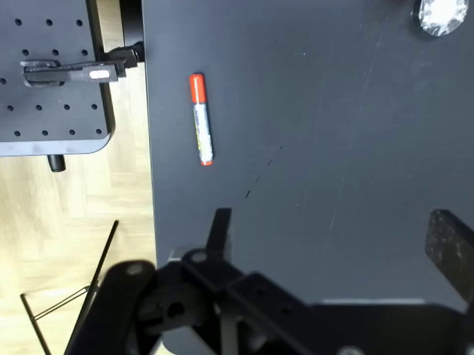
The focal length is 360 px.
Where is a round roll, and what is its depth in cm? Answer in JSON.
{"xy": [442, 16], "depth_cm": 49.1}
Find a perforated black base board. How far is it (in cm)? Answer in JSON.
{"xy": [21, 93], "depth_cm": 40.6}
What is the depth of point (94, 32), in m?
0.401
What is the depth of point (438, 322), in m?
0.089
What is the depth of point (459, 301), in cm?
77.4
